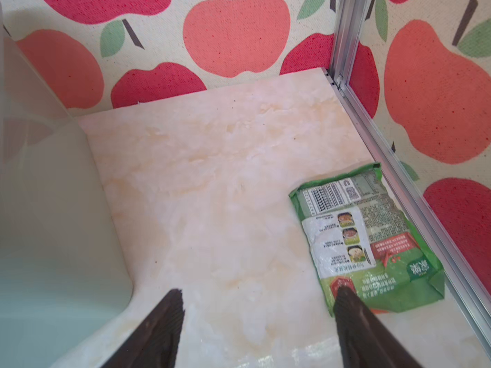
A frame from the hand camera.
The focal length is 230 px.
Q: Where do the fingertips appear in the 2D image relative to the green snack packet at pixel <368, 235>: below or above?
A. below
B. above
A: A.
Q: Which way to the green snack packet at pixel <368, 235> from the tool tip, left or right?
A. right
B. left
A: A.
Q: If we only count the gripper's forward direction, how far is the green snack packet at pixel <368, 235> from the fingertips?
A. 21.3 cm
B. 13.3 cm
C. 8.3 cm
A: B.
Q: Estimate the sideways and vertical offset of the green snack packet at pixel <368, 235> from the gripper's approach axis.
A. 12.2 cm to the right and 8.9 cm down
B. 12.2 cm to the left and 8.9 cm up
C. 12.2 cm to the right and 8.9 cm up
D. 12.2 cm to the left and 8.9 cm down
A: A.
